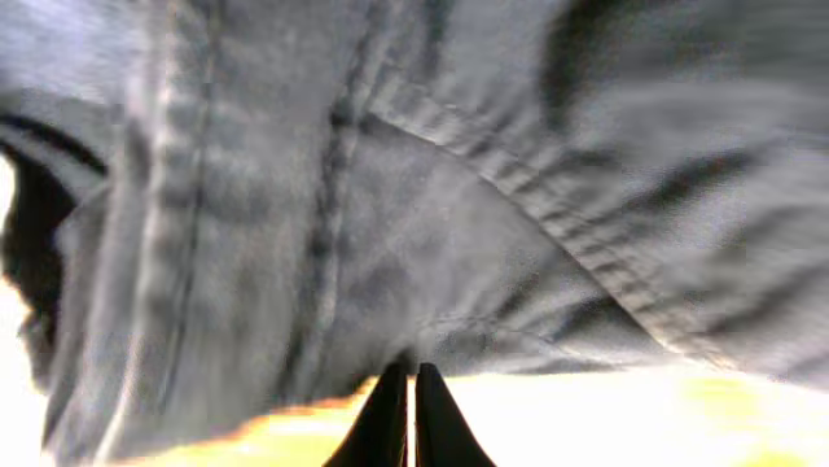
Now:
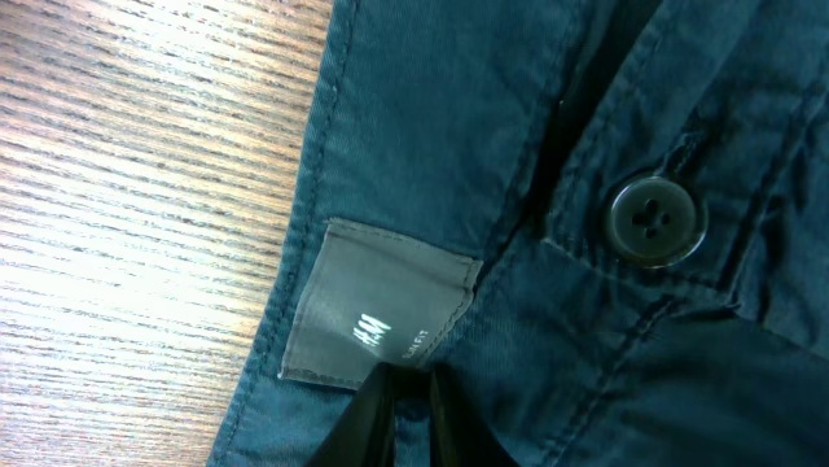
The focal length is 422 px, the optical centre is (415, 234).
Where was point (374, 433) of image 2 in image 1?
on the gripper
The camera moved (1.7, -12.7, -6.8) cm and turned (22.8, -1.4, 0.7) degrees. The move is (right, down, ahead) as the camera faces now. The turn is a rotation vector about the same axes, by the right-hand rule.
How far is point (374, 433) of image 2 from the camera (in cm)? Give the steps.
In image 1: it moves with the camera, so can't triangulate
Depth ≈ 6.5 cm
